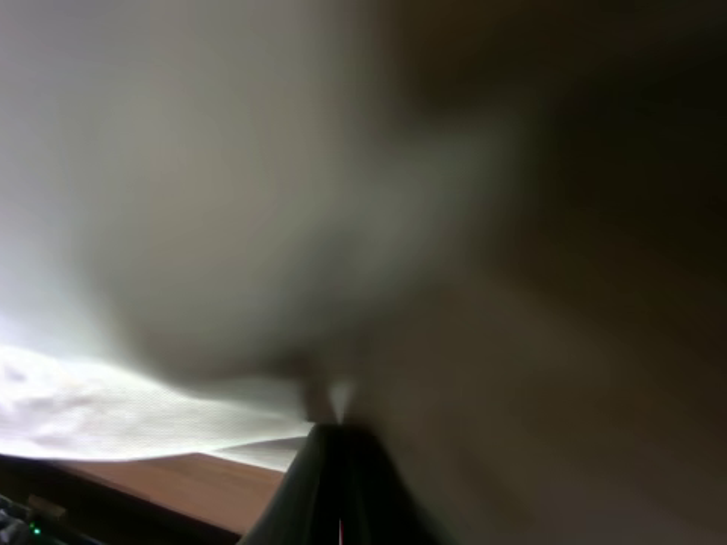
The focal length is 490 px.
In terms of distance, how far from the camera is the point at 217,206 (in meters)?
0.083

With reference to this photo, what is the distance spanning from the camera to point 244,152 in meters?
0.076

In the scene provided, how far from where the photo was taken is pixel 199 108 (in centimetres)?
7.4

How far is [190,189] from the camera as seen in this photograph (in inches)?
3.27

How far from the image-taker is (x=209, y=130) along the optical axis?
0.248ft

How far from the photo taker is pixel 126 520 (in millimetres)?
293

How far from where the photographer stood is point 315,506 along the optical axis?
0.204 ft

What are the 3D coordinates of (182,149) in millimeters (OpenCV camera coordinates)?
(-30, -20, 79)

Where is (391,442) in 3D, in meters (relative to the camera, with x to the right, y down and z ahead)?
(0.006, 0.036, 0.105)

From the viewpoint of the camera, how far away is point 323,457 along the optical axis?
76mm

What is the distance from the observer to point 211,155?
78mm

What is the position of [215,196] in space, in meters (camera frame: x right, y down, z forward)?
(-0.025, -0.013, 0.082)
